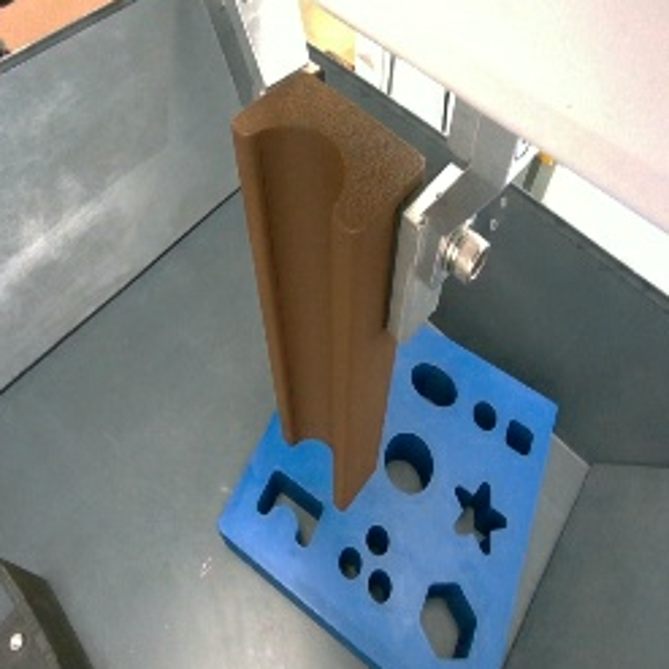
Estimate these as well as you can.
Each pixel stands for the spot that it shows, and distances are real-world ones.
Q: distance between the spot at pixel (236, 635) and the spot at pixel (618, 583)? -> 12.5 inches.
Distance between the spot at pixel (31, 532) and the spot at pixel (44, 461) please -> 2.0 inches.
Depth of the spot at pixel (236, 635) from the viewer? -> 14.1 inches.
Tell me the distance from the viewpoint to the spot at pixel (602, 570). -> 13.9 inches.
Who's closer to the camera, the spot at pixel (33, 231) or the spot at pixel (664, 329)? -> The spot at pixel (664, 329).
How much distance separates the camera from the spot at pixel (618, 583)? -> 13.4 inches.
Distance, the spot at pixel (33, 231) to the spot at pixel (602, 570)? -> 24.1 inches.
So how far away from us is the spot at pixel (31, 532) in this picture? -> 15.2 inches.
